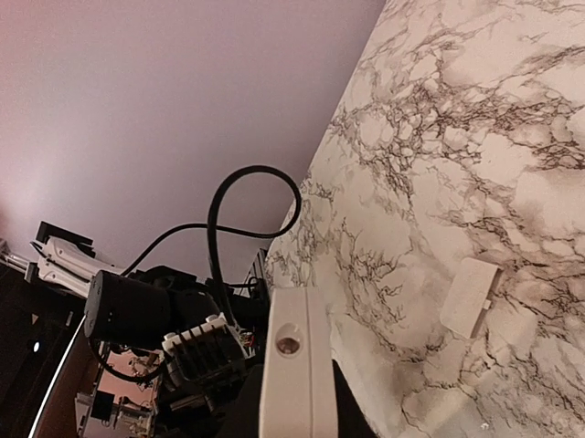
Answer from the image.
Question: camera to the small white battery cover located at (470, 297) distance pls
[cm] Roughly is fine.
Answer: 19

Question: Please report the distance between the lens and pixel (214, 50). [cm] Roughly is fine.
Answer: 59

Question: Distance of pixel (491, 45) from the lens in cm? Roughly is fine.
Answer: 24

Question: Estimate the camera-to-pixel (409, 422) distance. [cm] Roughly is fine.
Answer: 20

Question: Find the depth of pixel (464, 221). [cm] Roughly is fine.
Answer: 23

